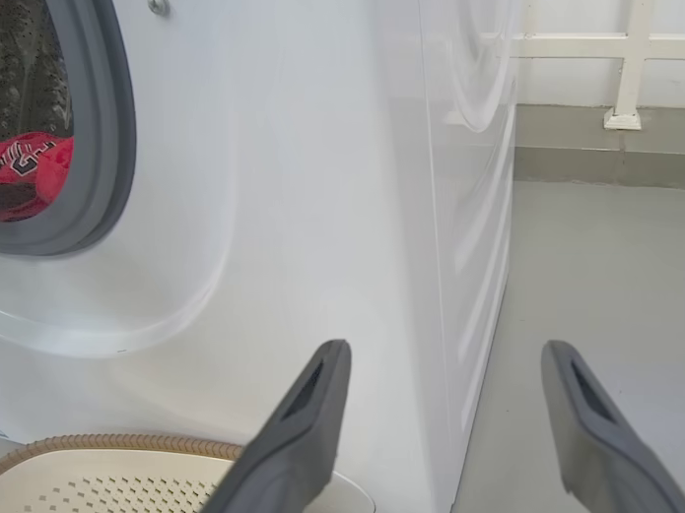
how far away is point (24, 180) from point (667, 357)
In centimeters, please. About 69.5 cm
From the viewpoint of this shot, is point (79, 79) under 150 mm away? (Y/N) N
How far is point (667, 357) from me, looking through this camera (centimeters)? About 56.0 cm
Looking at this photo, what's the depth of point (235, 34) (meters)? About 0.204 m
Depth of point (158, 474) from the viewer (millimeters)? About 443 mm
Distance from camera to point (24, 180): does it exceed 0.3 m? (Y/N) Y
